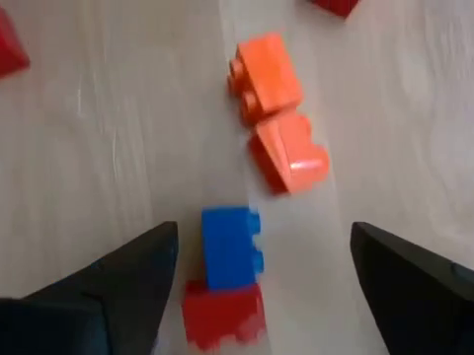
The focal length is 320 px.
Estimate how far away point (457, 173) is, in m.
0.17
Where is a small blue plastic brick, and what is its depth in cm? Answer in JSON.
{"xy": [228, 245], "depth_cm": 12.6}
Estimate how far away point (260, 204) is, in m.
0.16
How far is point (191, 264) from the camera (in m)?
0.15
